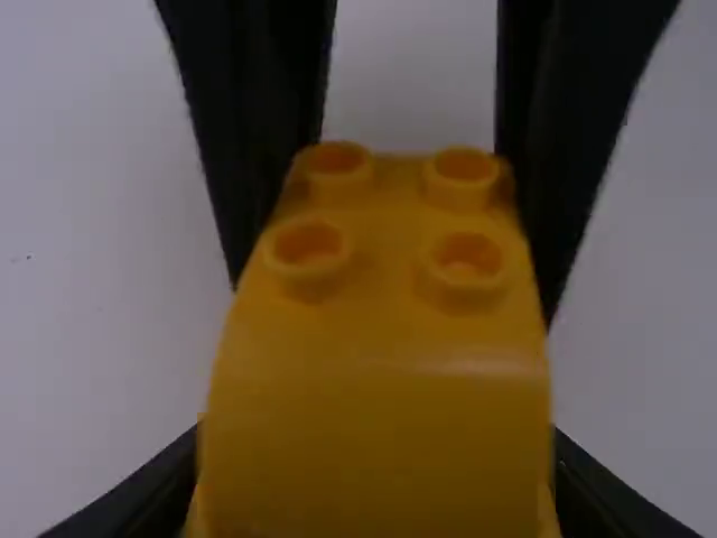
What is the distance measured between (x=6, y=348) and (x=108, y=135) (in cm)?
9.0

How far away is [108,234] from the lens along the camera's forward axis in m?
0.138

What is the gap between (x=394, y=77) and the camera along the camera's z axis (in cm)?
19.3

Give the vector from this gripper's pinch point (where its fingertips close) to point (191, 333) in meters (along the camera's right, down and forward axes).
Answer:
(-0.048, -0.018, 0.023)

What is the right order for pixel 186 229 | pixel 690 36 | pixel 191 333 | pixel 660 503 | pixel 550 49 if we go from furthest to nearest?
pixel 690 36
pixel 186 229
pixel 191 333
pixel 660 503
pixel 550 49

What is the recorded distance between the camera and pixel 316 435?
0.042 meters

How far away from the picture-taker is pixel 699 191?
154 millimetres

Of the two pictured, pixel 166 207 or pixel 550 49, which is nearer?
pixel 550 49

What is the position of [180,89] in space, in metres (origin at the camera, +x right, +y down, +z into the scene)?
(-0.080, -0.079, 0.185)

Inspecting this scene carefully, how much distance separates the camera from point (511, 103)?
2.83 inches

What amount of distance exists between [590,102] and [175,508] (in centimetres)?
7.1

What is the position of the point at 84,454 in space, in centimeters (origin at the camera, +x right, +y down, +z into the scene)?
(-6.5, 4.1, 9.9)

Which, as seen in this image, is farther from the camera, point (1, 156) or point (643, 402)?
point (1, 156)

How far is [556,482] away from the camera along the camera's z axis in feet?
0.216

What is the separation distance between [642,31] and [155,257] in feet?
0.427

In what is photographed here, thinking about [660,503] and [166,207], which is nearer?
[660,503]

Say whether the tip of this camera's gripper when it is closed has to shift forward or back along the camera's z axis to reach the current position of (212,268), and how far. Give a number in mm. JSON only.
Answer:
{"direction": "forward", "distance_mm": 35}

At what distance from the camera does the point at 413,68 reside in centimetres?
19.8

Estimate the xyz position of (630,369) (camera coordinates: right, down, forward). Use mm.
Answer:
(68, 25, 113)

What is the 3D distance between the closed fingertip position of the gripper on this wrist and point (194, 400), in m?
0.045

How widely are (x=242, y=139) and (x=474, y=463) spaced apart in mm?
42

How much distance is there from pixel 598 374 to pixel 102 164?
0.175m

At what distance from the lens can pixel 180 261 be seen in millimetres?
132

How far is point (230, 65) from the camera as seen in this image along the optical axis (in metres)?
0.047

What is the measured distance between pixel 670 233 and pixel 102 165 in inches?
7.77

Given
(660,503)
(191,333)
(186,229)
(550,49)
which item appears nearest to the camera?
(550,49)

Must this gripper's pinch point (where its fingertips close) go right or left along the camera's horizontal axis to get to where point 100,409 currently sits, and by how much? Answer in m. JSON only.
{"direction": "left", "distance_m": 0.065}
